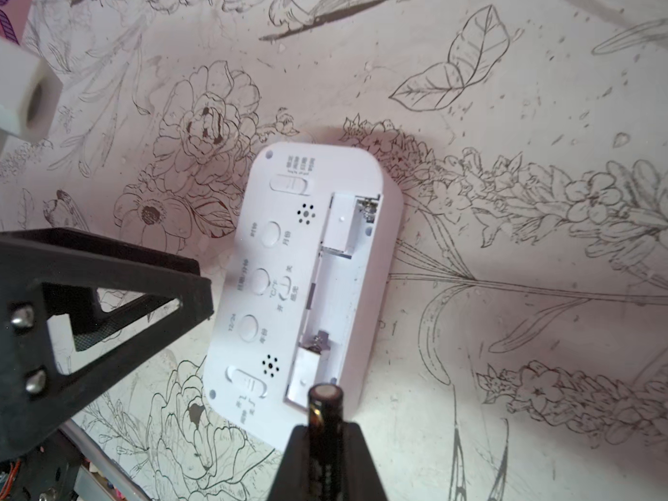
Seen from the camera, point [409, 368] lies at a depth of 17.4 cm.
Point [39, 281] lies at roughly 10.3 cm from the camera.
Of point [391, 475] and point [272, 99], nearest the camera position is point [391, 475].
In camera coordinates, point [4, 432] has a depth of 9.6 cm.
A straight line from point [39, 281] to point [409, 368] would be 16.2 cm long.
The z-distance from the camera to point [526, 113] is 16.8 cm.
